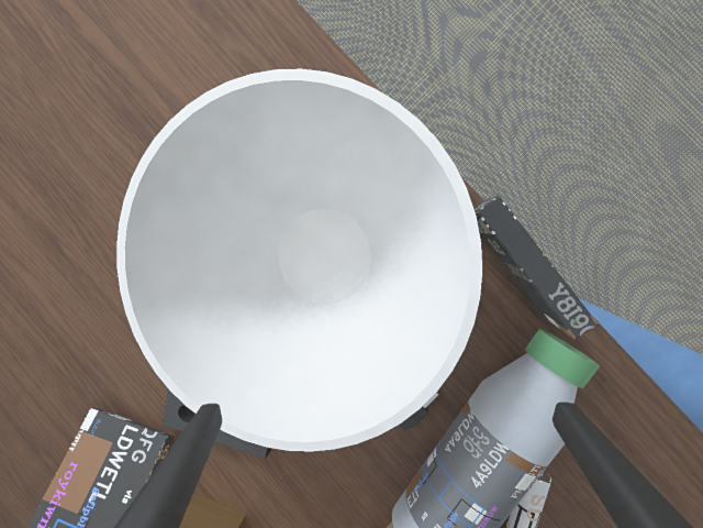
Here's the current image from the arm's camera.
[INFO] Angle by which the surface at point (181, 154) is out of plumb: 22 deg
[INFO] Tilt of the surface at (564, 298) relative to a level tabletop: 0 deg
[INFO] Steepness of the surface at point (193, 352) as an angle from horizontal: 65 deg
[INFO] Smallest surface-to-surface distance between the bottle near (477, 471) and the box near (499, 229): 0.5cm
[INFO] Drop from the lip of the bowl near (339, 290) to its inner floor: 6.7cm
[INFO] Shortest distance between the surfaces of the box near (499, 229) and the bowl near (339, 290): 1.3cm
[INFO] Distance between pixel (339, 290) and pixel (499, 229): 9.9cm
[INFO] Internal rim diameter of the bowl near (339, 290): 15.3cm
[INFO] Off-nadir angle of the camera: 12 deg
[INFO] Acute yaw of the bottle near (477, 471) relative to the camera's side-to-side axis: 60 deg
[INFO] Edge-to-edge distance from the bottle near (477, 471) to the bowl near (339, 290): 4.3cm
